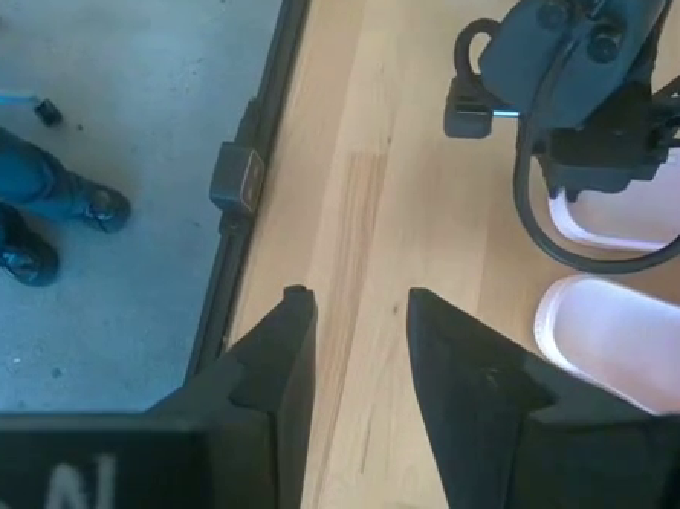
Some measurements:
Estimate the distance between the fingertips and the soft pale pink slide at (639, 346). ~36.3cm
